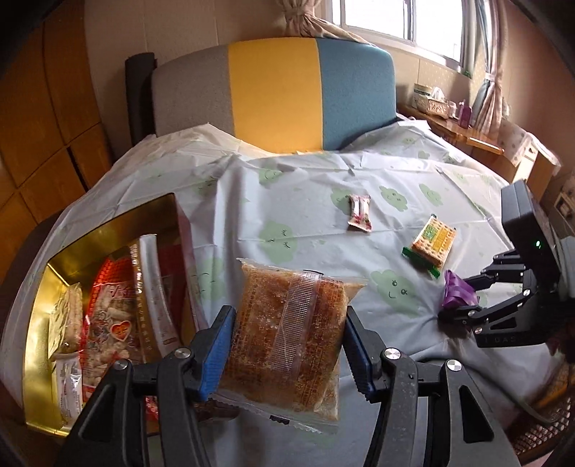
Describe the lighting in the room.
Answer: bright, with daylight from a window
the depth at the spot at column 160, row 250? In millimeters, please.
Answer: 235 mm or so.
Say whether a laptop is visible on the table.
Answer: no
Camera-to-spot at column 201, row 233 range? In millimeters, please.
Answer: About 275 mm from the camera.
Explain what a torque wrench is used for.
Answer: It tightens a bolt or nut to a set torque.
what is distance of the spot at column 450, row 317 to the camera
In millimeters, please.
Answer: 170 mm from the camera.
How far off is the worktop @ column 251, row 201 from whoever took this picture? In millimeters, please.
Answer: That's 319 mm.
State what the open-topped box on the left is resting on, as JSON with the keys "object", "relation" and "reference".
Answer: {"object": "open-topped box", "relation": "on", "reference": "cloth-covered table"}
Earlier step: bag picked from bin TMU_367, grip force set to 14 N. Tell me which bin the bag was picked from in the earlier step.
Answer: TMU_367
